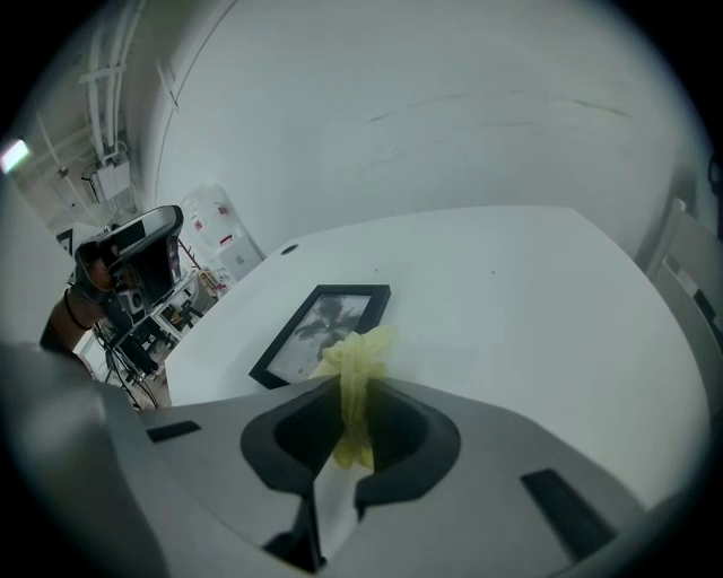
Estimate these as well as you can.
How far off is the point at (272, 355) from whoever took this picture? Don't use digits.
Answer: eighteen centimetres
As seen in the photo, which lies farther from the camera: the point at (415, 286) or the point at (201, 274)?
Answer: the point at (201, 274)
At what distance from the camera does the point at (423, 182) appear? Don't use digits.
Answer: fifty-six centimetres
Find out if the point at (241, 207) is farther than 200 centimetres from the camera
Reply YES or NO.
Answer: NO
